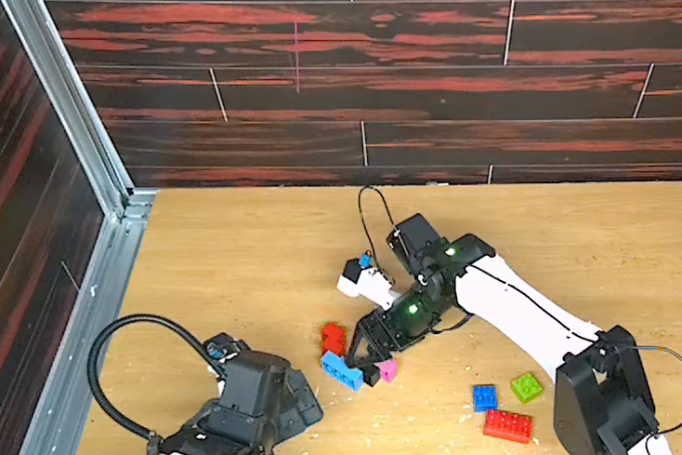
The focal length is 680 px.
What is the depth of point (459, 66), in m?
1.04
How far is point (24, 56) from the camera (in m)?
0.99
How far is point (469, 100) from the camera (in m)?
1.10
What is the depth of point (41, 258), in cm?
102.9
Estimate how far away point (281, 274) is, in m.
1.12
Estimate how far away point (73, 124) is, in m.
1.10
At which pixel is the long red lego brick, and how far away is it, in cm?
(504, 425), 93.1 cm
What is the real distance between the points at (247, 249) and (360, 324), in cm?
33.0
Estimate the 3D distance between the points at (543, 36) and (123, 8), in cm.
60.4
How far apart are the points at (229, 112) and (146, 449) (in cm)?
65.9
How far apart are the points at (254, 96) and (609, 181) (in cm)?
64.5
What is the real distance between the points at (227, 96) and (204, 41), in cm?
11.6
